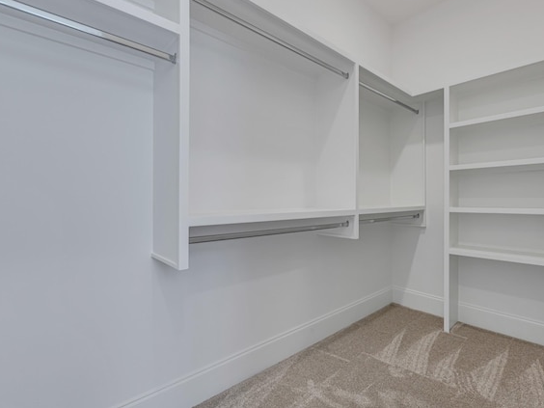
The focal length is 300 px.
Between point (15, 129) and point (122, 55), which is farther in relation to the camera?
point (122, 55)

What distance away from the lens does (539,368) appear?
6.03 feet

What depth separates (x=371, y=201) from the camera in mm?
2724

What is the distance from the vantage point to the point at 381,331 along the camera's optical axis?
2.38 meters

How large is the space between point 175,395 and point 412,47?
3356mm

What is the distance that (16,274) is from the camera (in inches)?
43.5

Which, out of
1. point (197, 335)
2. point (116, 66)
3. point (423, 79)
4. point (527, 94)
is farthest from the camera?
point (423, 79)

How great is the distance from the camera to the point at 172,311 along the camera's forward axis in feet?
4.86

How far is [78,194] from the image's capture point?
1.22 meters

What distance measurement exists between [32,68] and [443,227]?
295 cm

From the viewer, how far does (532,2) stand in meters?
2.15

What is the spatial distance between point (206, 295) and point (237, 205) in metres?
0.52

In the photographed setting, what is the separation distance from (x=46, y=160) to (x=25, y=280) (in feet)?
1.47

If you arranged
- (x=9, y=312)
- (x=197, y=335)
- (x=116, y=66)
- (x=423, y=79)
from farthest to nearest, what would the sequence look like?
(x=423, y=79) > (x=197, y=335) > (x=116, y=66) > (x=9, y=312)

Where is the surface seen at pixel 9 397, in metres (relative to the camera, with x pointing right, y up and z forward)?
(-0.95, -0.70, 1.10)

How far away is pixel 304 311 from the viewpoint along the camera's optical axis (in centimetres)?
212

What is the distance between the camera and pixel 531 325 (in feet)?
7.21

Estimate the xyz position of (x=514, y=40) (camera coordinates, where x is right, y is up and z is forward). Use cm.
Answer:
(187, 126, 224)

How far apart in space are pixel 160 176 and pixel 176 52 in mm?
513

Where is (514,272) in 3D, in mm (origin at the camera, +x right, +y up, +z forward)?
(1910, -539, 2292)

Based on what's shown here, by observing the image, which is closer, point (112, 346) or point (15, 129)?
point (15, 129)

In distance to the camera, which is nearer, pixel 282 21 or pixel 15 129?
pixel 15 129

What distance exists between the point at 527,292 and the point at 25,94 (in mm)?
3260
